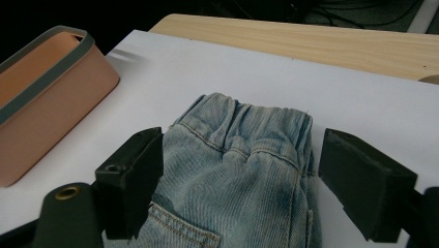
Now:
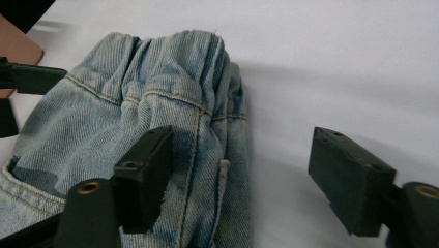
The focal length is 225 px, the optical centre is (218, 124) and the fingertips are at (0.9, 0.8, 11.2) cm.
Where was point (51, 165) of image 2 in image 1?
[165, 191]
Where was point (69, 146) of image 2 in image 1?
[179, 177]
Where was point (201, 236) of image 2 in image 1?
out of view
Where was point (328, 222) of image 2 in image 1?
out of view
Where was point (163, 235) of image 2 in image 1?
out of view
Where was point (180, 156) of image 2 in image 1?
[281, 203]
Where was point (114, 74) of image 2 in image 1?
[220, 128]
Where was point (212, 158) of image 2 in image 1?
[303, 208]
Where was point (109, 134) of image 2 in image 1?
[217, 174]
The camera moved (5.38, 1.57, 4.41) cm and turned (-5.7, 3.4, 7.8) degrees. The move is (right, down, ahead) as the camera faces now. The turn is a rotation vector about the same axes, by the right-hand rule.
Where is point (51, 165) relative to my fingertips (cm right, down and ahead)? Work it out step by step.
Match in image 1: (165, 191)
Lens distortion: small
With the camera's turn undone = (165, 191) rotated by (5.7, -3.4, -7.8) degrees = (160, 175)
Disparity in x = 160 - 51 = 109 px
Pixels from centre = 160 - 218 = -58 px
Depth = (focal length * move right - pixels from centre * move ahead) / disparity = (225 * 5.38 - (-58) * 4.41) / 109 = (1210.5 - (-255.78)) / 109 = 1466.28 / 109 = 13.5 cm
Right of the camera = (x - centre x) * depth / focal length = (51 - 218) * 13.5 / 225 = -10.0 cm
Down from the camera = (y - centre y) * depth / focal length = (165 - 124) * 13.5 / 225 = 2.5 cm
Offset = (right, down, depth) - fingertips = (-10.0, 2.5, 13.5) - (0.9, 0.8, 11.2) = (-10.9, 1.7, 2.3) cm
Between the fingers? no
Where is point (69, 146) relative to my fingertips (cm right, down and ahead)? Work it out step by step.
Match in image 1: (179, 177)
Lens distortion: small
With the camera's turn undone = (179, 177) rotated by (5.7, -3.4, -7.8) degrees = (172, 160)
Disparity in x = 172 - 69 = 103 px
Pixels from centre = 172 - 218 = -46 px
Depth = (focal length * move right - pixels from centre * move ahead) / disparity = (225 * 5.38 - (-46) * 4.41) / 103 = (1210.5 - (-202.86)) / 103 = 1413.36 / 103 = 13.7 cm
Right of the camera = (x - centre x) * depth / focal length = (69 - 218) * 13.7 / 225 = -9.1 cm
Down from the camera = (y - centre y) * depth / focal length = (146 - 124) * 13.7 / 225 = 1.3 cm
Offset = (right, down, depth) - fingertips = (-9.1, 1.3, 13.7) - (0.9, 0.8, 11.2) = (-10.0, 0.5, 2.5) cm
Between the fingers? no
